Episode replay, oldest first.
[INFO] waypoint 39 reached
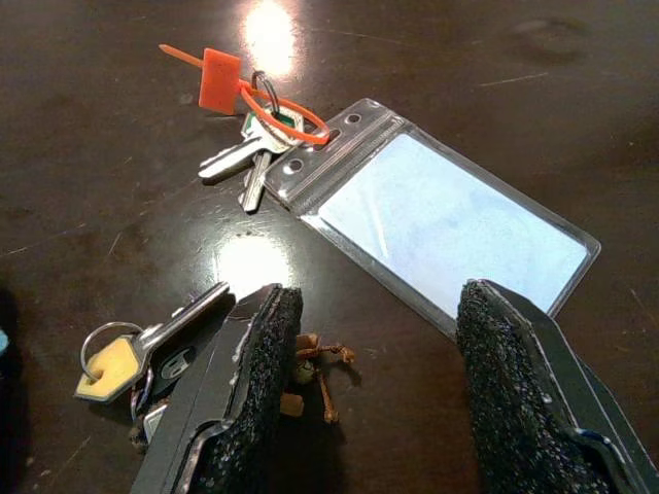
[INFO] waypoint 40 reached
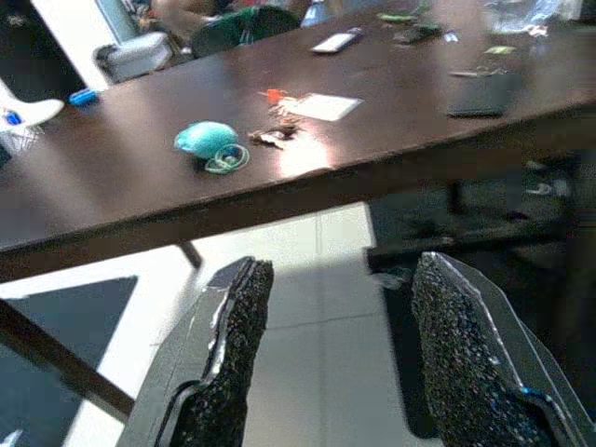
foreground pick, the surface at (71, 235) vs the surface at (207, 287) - The surface at (207, 287)
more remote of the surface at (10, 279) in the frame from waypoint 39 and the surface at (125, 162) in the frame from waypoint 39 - The surface at (125, 162) in the frame from waypoint 39
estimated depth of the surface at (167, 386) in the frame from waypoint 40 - 6.6 centimetres
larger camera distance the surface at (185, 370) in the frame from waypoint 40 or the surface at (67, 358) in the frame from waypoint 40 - The surface at (67, 358) in the frame from waypoint 40
